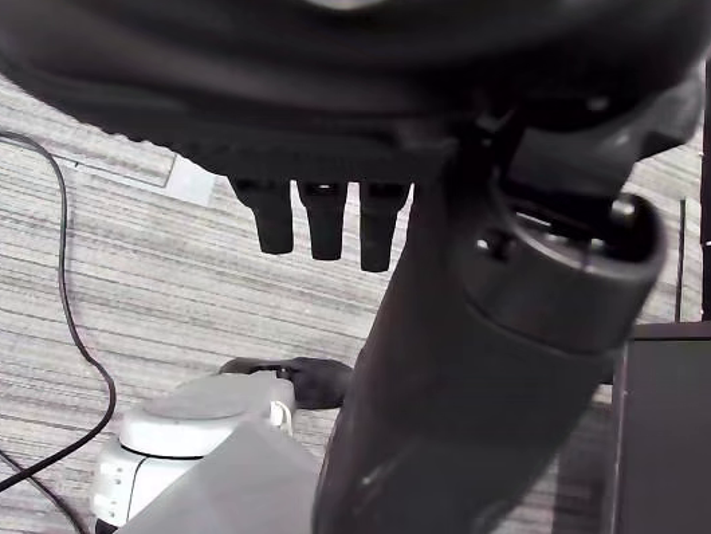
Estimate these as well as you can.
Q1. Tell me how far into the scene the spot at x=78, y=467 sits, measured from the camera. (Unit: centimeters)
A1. 51.9 centimeters

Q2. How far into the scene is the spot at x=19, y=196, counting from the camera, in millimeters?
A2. 546 millimeters

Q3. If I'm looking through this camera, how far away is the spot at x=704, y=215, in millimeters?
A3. 848 millimeters

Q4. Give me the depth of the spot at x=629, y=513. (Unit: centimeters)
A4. 39.3 centimeters

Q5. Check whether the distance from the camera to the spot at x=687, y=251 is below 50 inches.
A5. yes

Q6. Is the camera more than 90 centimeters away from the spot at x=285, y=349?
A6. no

